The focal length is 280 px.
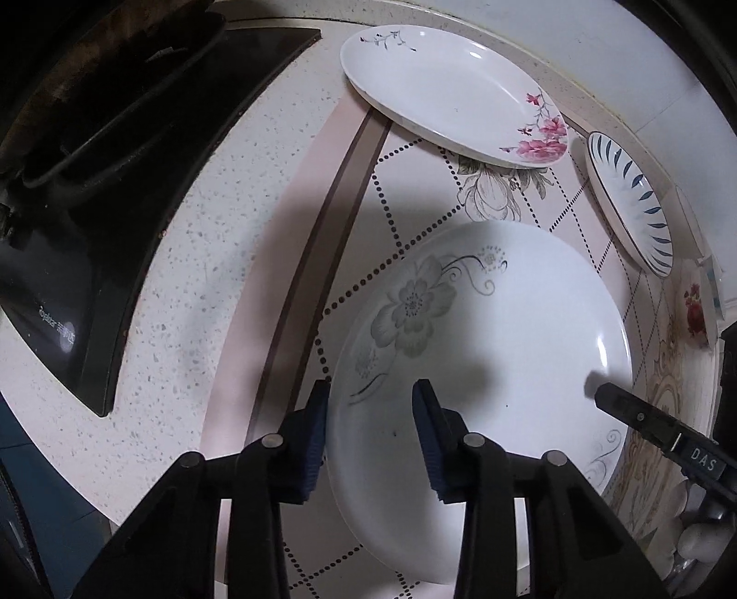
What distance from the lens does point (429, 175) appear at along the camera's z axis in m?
0.187

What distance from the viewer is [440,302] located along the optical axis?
0.143m

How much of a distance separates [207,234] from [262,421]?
0.120 m

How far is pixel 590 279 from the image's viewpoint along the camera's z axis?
145 mm

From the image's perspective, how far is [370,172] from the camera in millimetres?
180

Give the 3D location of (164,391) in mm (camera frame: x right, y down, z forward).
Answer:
(-126, 48, 133)

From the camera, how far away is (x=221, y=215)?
159 mm

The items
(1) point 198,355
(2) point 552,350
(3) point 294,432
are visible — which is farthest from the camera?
(2) point 552,350

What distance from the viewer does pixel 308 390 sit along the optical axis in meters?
0.148

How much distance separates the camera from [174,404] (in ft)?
0.438

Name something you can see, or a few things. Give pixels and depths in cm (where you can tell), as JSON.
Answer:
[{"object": "black stove", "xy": [92, 184]}, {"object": "mat", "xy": [415, 194], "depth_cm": 18.1}, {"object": "speckled counter", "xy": [184, 300], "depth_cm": 14.6}]

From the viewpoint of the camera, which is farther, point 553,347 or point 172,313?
point 553,347

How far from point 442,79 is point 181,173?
272mm

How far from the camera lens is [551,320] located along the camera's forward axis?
0.535 ft

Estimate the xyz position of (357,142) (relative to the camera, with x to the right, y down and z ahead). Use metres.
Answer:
(-0.010, -0.128, 0.184)

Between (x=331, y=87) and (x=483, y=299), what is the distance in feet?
0.742

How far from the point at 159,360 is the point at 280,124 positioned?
193 millimetres

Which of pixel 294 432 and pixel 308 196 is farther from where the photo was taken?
pixel 308 196
